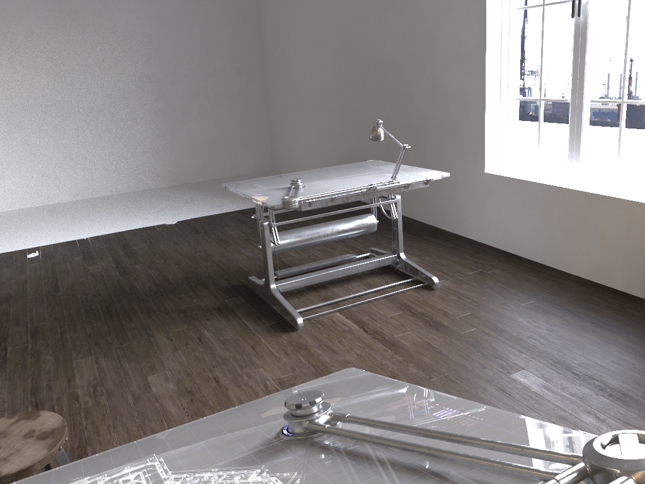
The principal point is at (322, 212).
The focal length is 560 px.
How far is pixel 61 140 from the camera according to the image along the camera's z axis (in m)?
7.14

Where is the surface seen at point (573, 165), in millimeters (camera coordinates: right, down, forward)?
(1756, -332, 3903)

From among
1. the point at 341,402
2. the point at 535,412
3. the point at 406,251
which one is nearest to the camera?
the point at 341,402

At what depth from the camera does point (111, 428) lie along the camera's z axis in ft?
8.24

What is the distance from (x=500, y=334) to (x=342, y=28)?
4.03 m

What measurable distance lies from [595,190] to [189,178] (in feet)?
18.7

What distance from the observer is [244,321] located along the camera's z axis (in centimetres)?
350

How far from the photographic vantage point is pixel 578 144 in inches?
151

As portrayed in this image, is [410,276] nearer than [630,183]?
No

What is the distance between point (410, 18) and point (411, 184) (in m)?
2.16

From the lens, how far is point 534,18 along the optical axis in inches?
325

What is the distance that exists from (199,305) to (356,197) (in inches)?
52.8

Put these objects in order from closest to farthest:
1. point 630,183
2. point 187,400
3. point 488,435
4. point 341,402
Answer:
point 488,435, point 341,402, point 187,400, point 630,183

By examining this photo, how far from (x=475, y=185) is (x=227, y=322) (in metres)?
2.35

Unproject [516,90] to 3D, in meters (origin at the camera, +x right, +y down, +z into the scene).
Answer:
(1.56, -0.98, 4.47)

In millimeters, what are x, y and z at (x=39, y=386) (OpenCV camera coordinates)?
(-1474, 903, 2910)

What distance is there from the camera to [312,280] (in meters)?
3.80

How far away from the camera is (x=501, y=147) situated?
14.7 feet

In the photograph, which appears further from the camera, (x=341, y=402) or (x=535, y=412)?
(x=535, y=412)

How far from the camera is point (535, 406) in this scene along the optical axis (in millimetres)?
2478

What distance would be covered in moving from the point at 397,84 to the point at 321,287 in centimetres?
234

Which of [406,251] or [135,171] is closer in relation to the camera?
[406,251]

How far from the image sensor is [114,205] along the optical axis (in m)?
6.91
